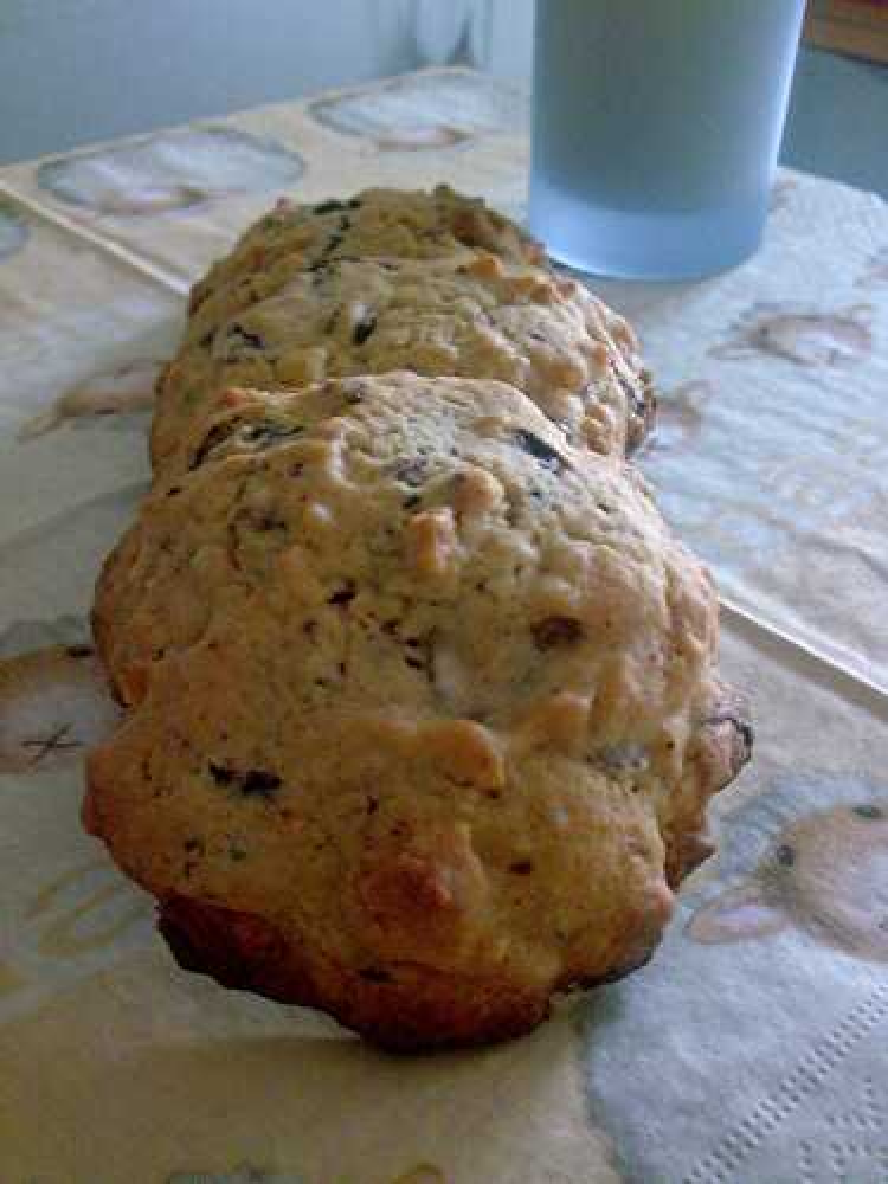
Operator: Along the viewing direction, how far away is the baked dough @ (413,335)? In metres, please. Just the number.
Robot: 0.310
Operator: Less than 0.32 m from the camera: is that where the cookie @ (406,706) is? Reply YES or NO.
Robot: YES
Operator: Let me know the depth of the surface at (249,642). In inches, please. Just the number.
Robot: 9.8
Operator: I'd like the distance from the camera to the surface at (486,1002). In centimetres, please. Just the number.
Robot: 24.2
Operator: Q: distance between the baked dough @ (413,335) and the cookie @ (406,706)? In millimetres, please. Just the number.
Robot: 86
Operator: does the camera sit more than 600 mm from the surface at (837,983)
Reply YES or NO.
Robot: NO
